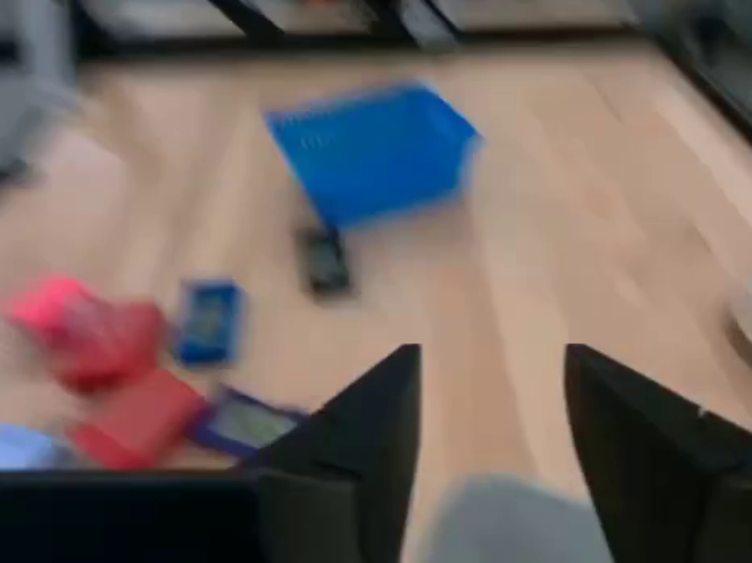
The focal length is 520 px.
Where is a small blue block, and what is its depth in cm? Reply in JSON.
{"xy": [210, 321], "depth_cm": 34.9}
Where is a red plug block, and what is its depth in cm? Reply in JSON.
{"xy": [133, 431], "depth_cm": 27.6}
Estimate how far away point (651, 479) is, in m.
0.070
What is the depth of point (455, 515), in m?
0.201
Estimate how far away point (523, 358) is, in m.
0.349
